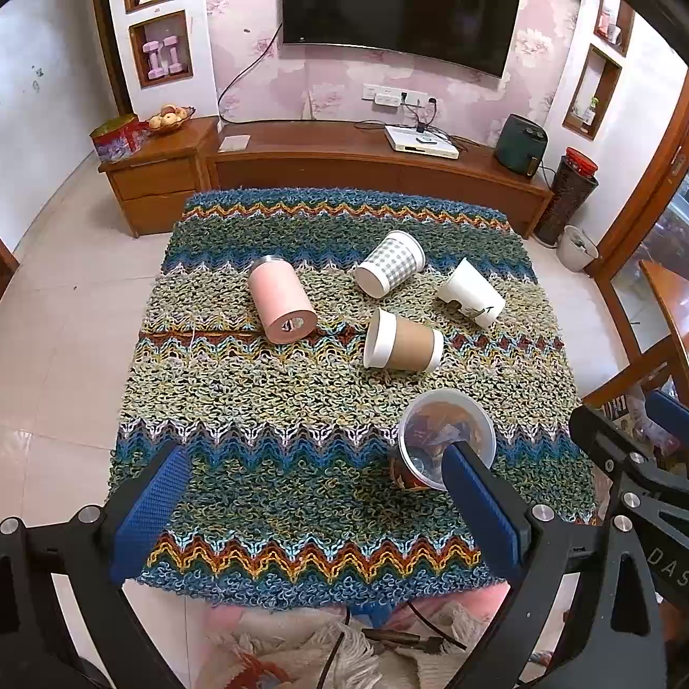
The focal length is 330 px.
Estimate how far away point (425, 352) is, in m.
0.356
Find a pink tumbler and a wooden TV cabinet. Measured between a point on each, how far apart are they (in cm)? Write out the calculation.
Pink tumbler: at (283, 300), depth ≈ 37.1 cm
Wooden TV cabinet: at (364, 169), depth ≈ 126.4 cm
Offset across the image ≈ 79.6 cm
Depth offset = 126.4 - 37.1 = 89.3 cm
Distance = √(offset across the image² + depth offset²) = √(79.6² + 89.3²) = 119.6 cm
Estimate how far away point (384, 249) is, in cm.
41.8
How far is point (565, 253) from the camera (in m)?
1.421
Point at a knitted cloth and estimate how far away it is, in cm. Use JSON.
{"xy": [311, 381], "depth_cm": 39.3}
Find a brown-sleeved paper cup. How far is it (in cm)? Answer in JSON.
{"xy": [404, 343], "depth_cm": 35.2}
